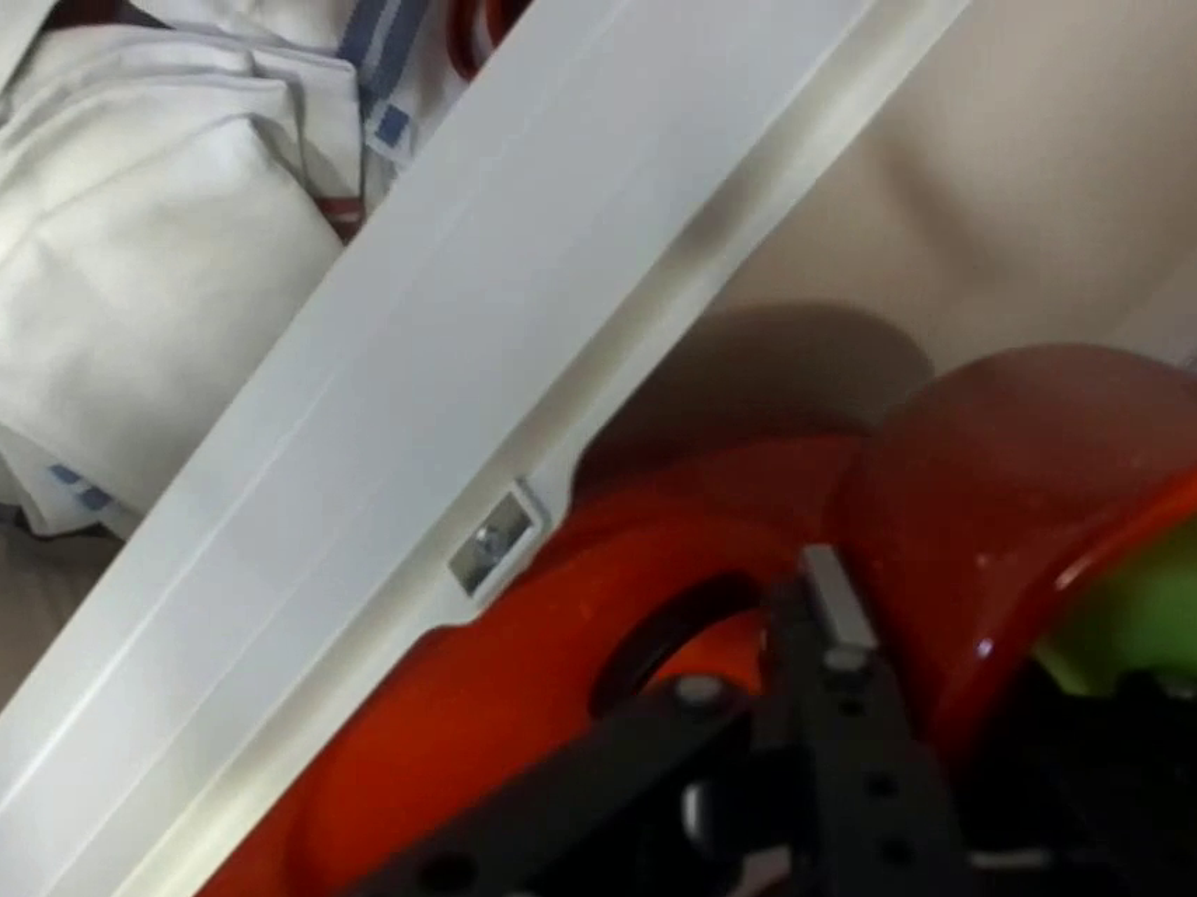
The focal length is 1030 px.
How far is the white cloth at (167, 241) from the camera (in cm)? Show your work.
Physical size: about 13.7 cm
Opposite edges: (22, 436), (253, 127)
Apparent size = sqrt((253 - 22)^2 + (436 - 127)^2) = 386 px
Distance from the camera = focal length * physical size / apparent size = 1030 * 13.7 / 386 = 36.6 cm
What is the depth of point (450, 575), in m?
0.179
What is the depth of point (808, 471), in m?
0.290
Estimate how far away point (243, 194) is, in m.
0.372
